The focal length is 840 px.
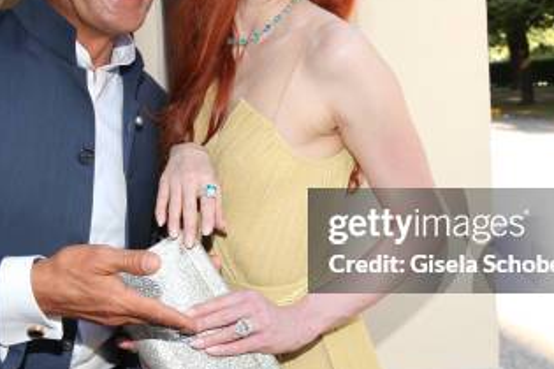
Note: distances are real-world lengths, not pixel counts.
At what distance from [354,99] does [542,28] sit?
31866mm

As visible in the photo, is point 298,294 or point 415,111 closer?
point 298,294

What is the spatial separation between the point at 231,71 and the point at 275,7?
7.0 inches

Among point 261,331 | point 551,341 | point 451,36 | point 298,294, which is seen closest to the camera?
point 261,331

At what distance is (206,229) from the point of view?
1496mm

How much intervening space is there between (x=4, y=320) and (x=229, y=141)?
62 centimetres

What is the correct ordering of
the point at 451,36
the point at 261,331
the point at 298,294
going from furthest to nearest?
the point at 451,36 → the point at 298,294 → the point at 261,331

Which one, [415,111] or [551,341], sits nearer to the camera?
[415,111]

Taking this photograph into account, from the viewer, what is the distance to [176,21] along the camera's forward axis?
193 centimetres

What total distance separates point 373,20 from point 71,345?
2152 millimetres

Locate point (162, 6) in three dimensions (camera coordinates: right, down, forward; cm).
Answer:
(-68, -107, 492)

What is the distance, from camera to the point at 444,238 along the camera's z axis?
1.71m

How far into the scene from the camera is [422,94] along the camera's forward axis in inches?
132

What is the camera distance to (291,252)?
169 cm

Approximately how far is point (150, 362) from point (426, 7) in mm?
2358

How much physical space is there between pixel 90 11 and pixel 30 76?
0.56ft

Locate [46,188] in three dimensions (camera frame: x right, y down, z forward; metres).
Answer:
(-0.40, 0.01, 1.44)

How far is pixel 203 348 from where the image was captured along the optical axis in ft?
4.31

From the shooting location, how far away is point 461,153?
3.41 m

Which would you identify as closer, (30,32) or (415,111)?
(30,32)

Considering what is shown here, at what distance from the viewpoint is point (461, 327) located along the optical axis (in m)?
3.47

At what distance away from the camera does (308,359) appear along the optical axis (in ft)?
5.57

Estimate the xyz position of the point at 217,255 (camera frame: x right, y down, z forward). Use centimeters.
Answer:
(-12, 14, 169)
